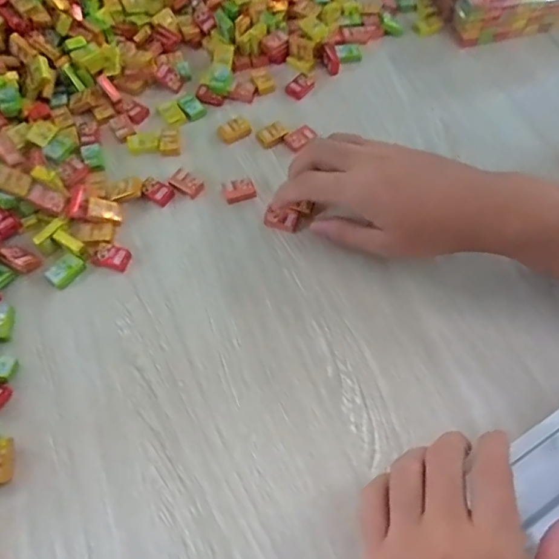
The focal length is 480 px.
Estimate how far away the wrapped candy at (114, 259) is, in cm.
36.5
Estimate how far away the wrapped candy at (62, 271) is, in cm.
36.0
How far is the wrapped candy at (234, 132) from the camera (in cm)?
42.6
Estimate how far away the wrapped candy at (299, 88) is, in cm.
45.6
